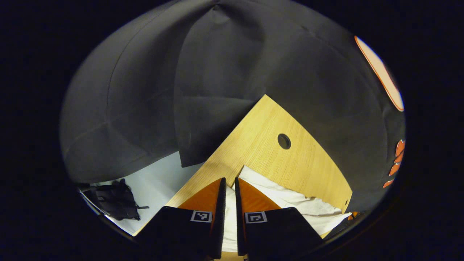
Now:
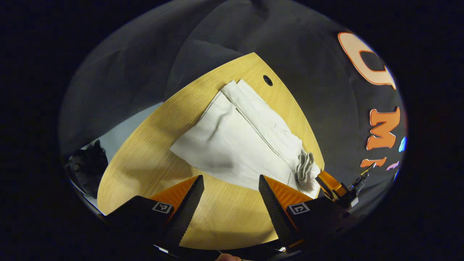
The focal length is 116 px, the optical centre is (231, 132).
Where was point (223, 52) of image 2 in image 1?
[227, 105]
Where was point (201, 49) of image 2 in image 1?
[198, 107]
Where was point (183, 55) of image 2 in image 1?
[180, 117]
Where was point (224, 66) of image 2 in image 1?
[220, 146]
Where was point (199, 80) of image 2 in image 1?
[186, 184]
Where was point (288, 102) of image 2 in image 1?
[312, 157]
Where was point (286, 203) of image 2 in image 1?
on the gripper
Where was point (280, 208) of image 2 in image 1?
on the gripper
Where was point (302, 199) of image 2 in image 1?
on the gripper
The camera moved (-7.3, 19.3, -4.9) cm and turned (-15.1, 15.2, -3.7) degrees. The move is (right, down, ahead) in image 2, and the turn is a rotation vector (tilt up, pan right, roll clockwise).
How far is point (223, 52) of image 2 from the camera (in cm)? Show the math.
Same point in image 1: (227, 105)
Lens distortion: too large to triangulate
Estimated depth ≈ 41.9 cm
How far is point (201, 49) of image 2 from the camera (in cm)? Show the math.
Same point in image 1: (198, 107)
Lens distortion: too large to triangulate
Estimated depth ≈ 35.6 cm
